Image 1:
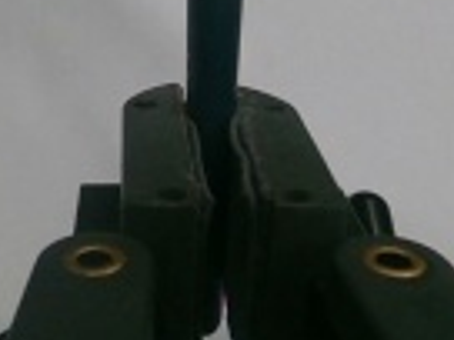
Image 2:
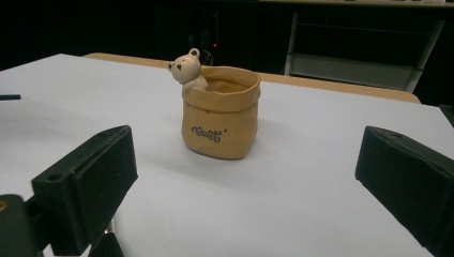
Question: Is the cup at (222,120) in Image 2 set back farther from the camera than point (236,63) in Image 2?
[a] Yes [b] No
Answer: [b] No

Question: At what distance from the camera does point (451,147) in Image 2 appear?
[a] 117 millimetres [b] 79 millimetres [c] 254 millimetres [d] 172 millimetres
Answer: [c] 254 millimetres

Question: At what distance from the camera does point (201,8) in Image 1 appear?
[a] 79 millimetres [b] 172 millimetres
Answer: [a] 79 millimetres

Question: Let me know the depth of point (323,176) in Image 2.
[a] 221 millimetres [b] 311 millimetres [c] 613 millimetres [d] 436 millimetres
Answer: [a] 221 millimetres

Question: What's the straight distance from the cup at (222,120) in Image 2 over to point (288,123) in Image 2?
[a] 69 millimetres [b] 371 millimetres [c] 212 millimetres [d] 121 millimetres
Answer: [d] 121 millimetres

